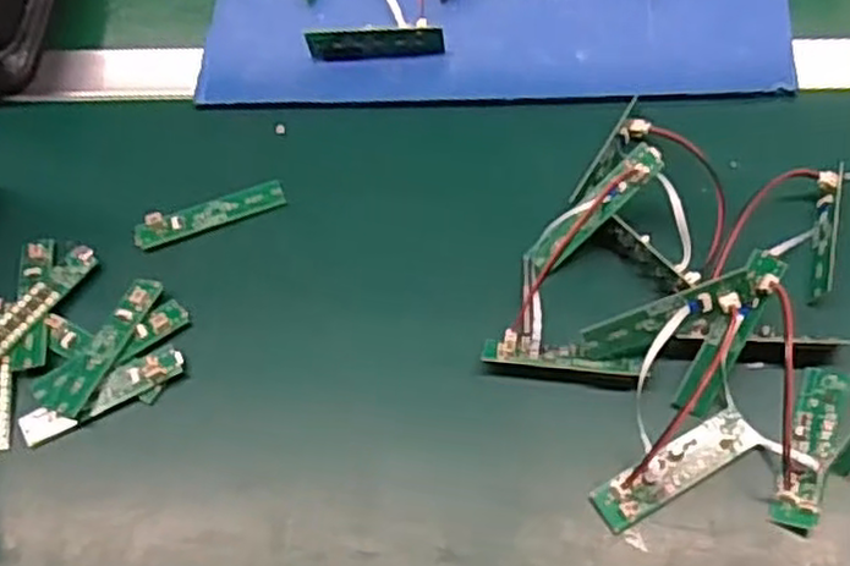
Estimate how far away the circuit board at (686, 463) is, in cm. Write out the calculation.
Edges: (599, 515), (747, 422)
Actual span ≈ 8.3 cm
Span in the image = sqrt((747 - 599)^2 + (515 - 422)^2) = 175 px
Focal length ≈ 840 px
Distance from the camera = focal length * actual span / span in the image = 840 * 8.3 / 175 = 39.8 cm
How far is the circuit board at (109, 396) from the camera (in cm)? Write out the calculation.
Edges: (23, 441), (185, 360)
Actual span ≈ 9.3 cm
Span in the image = sqrt((185 - 23)^2 + (441 - 360)^2) = 181 px
Distance from the camera = focal length * actual span / span in the image = 840 * 9.3 / 181 = 43.2 cm
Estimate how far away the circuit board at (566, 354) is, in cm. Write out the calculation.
Edges: (482, 346), (641, 363)
Actual span ≈ 8.0 cm
Span in the image = sqrt((641 - 482)^2 + (363 - 346)^2) = 160 px
Distance from the camera = focal length * actual span / span in the image = 840 * 8.0 / 160 = 42.0 cm
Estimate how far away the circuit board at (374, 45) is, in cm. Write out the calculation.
Edges: (307, 46), (444, 40)
Actual span ≈ 8.3 cm
Span in the image = sqrt((444 - 307)^2 + (46 - 40)^2) = 137 px
Distance from the camera = focal length * actual span / span in the image = 840 * 8.3 / 137 = 50.9 cm
